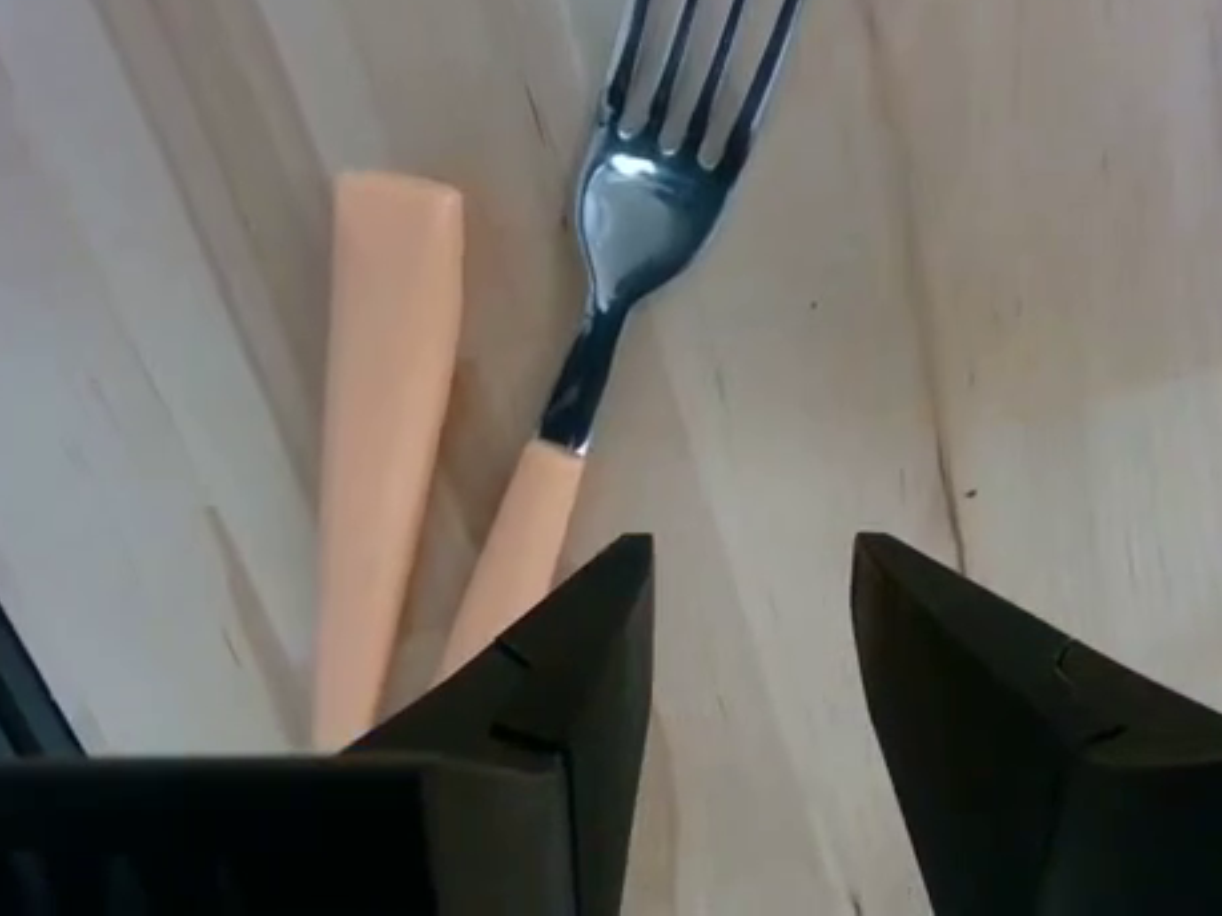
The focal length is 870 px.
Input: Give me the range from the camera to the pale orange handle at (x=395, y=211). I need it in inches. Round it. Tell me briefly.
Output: The z-distance from the camera to the pale orange handle at (x=395, y=211) is 5 inches.
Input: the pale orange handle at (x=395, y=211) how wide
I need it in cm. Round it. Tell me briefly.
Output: The width of the pale orange handle at (x=395, y=211) is 2 centimetres.
